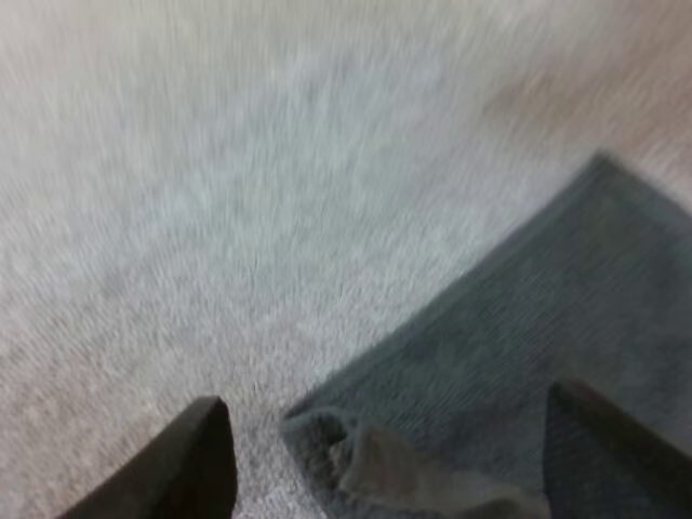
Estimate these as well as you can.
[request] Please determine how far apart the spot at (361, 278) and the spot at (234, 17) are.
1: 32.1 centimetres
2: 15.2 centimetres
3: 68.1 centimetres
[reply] 2
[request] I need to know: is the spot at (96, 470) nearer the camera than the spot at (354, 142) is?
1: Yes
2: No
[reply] 1
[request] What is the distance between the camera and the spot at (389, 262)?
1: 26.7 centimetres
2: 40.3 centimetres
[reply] 1
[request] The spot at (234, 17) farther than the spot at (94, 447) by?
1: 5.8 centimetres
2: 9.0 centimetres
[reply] 2
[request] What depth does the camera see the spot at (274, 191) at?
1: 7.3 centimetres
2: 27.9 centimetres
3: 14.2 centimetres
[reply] 2
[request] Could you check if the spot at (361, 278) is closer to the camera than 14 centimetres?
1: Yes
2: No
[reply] 2
